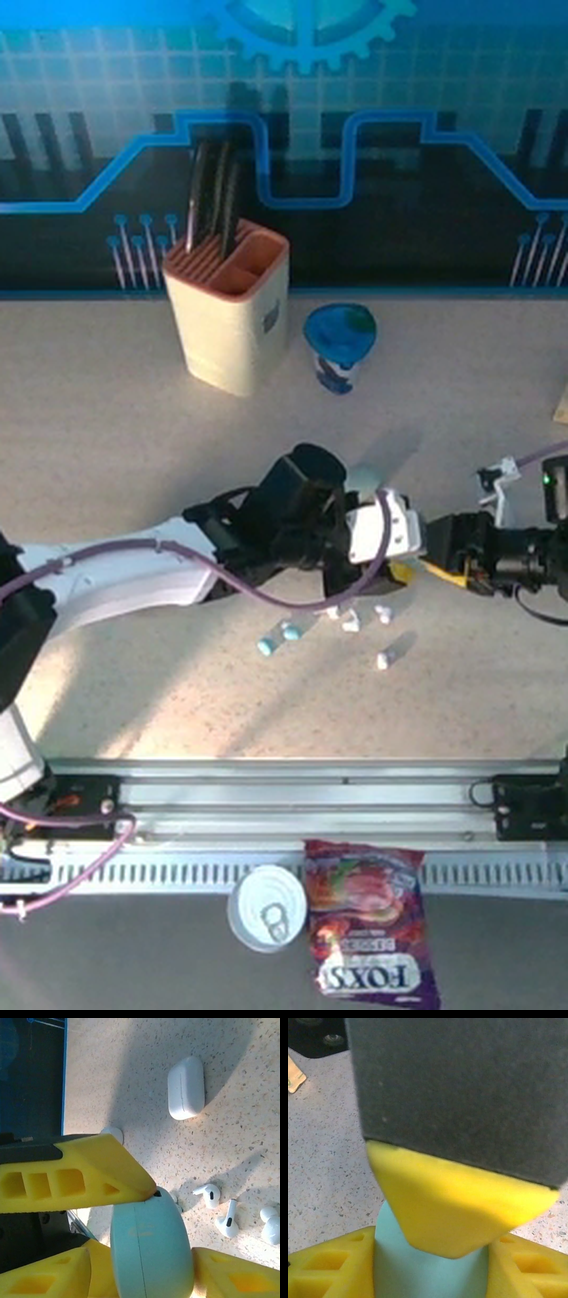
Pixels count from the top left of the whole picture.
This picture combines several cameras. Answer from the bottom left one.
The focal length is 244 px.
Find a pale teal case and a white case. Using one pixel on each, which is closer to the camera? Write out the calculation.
Pale teal case: at (151, 1257), depth ≈ 7.5 cm
White case: at (186, 1087), depth ≈ 23.5 cm
Compare the depths: 7.5 < 23.5
Closer: pale teal case
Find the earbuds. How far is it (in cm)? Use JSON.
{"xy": [228, 1219], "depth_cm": 20.4}
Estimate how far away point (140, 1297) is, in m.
0.077
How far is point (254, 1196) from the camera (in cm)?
19.9
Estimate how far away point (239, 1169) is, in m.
0.211
